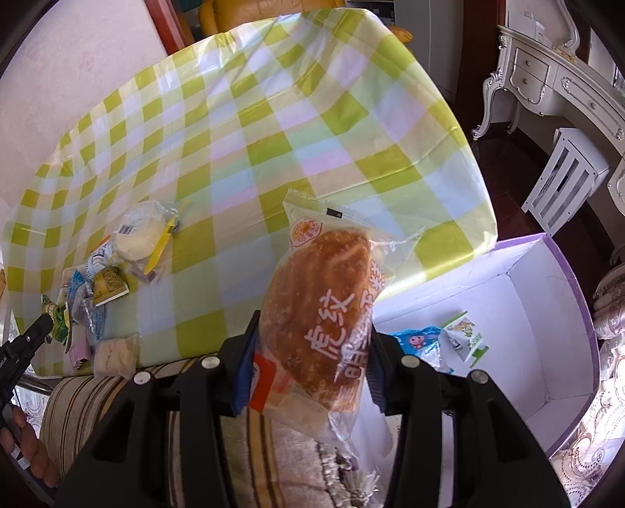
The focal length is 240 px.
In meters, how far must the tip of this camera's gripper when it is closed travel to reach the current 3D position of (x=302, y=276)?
0.040

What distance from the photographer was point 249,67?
14.64 inches

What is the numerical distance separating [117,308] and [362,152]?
1.135ft

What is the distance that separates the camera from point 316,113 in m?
0.300

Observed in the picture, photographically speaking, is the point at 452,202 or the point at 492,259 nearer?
the point at 452,202

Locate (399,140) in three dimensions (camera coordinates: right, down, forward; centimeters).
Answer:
(10.0, -13.4, 23.8)

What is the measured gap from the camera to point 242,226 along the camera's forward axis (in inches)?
9.24

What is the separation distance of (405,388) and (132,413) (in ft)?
0.302

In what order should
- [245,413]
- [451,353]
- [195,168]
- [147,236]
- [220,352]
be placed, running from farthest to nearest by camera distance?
[195,168]
[451,353]
[147,236]
[245,413]
[220,352]

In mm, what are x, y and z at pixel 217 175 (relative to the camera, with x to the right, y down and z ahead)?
(-123, -108, 286)

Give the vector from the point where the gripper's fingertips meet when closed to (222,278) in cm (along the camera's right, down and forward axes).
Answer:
(-8.3, -1.7, 8.1)

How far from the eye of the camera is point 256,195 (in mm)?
252

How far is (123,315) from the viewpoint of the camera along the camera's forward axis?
0.211m

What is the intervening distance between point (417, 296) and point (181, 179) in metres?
0.356

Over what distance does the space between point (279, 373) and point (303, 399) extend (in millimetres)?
14

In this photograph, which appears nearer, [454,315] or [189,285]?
[189,285]

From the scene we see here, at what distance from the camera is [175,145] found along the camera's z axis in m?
0.361

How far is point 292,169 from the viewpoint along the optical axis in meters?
0.262

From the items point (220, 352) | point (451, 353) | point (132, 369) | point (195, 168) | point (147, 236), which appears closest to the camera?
point (220, 352)

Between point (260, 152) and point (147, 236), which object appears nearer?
point (147, 236)

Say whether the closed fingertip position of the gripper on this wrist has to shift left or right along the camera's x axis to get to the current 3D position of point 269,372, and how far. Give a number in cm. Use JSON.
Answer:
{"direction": "left", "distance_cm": 1.8}

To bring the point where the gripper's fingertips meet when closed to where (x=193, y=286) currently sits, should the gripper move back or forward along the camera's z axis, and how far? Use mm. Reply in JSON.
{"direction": "forward", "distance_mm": 82}

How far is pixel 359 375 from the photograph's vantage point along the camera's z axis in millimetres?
87

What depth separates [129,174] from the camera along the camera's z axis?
1.186 ft

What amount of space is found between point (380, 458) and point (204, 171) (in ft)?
1.441

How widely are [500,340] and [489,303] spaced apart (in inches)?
2.36

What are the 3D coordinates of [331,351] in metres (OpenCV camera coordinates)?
(0.007, 0.036, 0.086)
